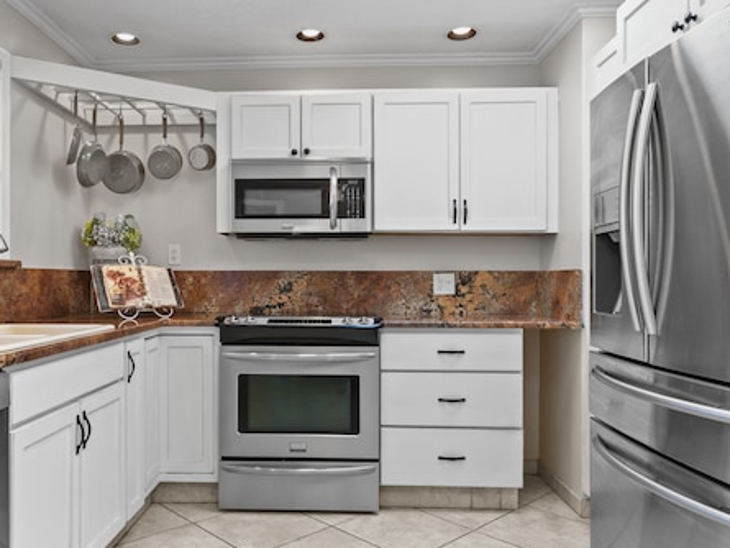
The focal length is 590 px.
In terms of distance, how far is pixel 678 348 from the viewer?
5.17 ft

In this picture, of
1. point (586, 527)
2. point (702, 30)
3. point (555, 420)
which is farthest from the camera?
point (555, 420)

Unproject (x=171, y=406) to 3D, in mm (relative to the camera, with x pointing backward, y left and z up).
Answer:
(-2796, 947, -646)

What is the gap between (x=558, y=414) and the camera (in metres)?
3.19

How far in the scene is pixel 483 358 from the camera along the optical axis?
288 centimetres

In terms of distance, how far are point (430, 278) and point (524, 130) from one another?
94 cm

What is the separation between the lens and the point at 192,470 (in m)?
2.80

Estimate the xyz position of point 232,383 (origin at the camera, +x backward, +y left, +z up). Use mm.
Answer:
(-2762, 637, -522)

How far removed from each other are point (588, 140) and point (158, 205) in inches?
92.2

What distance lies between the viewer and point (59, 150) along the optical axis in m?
3.00

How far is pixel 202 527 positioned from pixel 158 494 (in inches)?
16.7

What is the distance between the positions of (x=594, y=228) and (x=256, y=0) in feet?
5.91

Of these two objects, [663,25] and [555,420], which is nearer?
[663,25]

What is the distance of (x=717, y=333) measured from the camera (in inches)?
57.3

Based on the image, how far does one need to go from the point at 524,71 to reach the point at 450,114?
68 cm

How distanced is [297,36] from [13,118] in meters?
1.46

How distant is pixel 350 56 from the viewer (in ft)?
11.1

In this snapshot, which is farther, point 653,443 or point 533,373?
point 533,373

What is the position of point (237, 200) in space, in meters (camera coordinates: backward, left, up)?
(-3.09, 0.68, 0.39)

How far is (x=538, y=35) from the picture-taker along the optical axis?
322 centimetres

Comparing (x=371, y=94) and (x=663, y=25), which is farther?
(x=371, y=94)

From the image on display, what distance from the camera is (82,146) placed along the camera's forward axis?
120 inches

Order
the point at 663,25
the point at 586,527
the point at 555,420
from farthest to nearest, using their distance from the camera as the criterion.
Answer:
the point at 555,420 > the point at 586,527 > the point at 663,25
